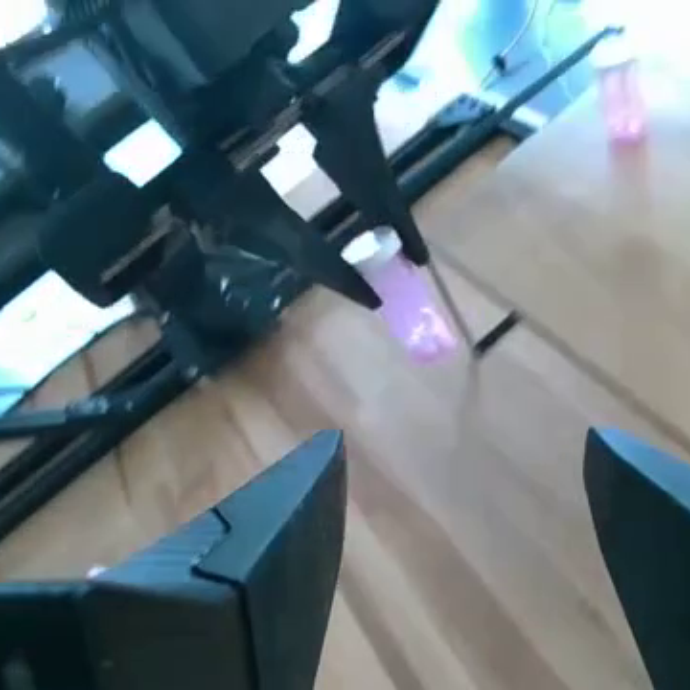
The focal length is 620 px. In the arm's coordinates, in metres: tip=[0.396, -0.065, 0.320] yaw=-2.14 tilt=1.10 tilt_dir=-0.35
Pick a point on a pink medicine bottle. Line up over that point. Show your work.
Pink medicine bottle: pixel (413, 313)
Spot straight below the gripper: (629, 672)
Gap right in the image ≈ -0.058 m
Gap up in the image ≈ 0.140 m
Image right, in the arm's axes = (cos(yaw), sin(yaw)) = (cos(-2.14), sin(-2.14)) = (-0.539, -0.842)
Image up, in the arm's axes = (-sin(yaw), cos(yaw)) = (0.842, -0.539)
Move = gap right × image right + gap up × image up = -0.058 × (-0.539, -0.842) + 0.140 × (0.842, -0.539) = (0.149, -0.027) m
New position = tip + move = (0.396, -0.065) + (0.149, -0.027) = (0.545, -0.092) m
Length of the move = √(0.149² + (-0.027)²) = 0.151 m
Lined up to begin with (within 0.02 m)? 0.151 ≥ 0.02, so no
